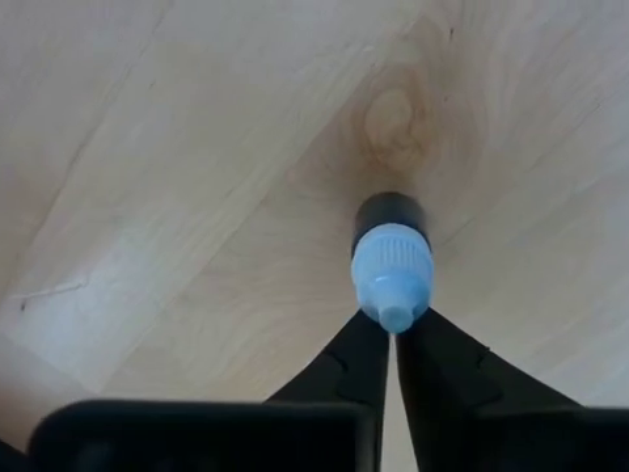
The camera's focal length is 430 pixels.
[request] Estimate the camera's range to the surface at (366, 196). Report lengths in inches. A rough figure will do.
[reply] about 5 inches
[request] Which is nearest the camera out of the surface at (243, 39) and the surface at (275, 417)?
[reply] the surface at (275, 417)
[request] Estimate how far from the lens the surface at (421, 122) is. Report lengths in inches. A rough figure will do.
[reply] about 4 inches
[request] If I'm looking through this camera, how far away is the surface at (269, 148)? Report lengths in inches. A rough figure will do.
[reply] about 5 inches
[request] how far away is the surface at (371, 311) from the camera in this shot
Report lengths in inches. A rough figure will do.
[reply] about 4 inches
[request] Straight-line distance, the surface at (366, 196) to the surface at (275, 417)? Report lengths in inches. A rough figure will do.
[reply] about 4 inches
